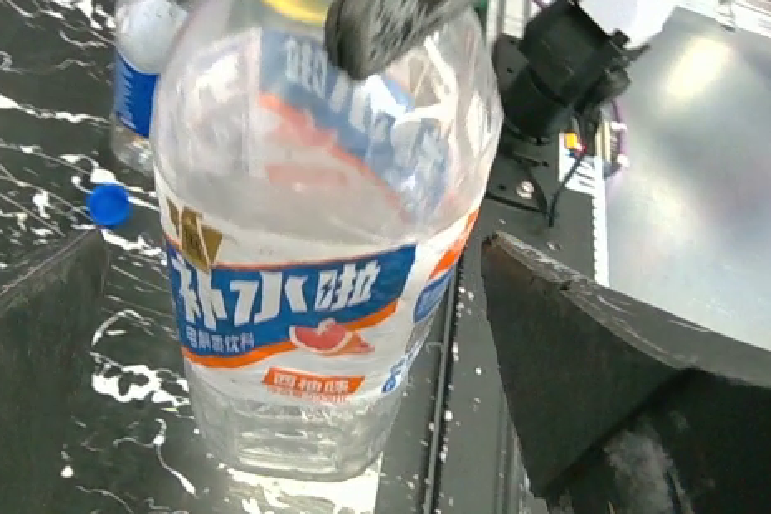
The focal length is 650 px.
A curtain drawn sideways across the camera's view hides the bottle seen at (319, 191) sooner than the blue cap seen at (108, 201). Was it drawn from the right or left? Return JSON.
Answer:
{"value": "right"}
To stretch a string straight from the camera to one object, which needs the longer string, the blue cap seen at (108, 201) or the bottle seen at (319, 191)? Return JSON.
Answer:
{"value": "the blue cap"}
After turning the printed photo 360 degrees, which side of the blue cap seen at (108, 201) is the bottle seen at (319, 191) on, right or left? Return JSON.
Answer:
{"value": "right"}
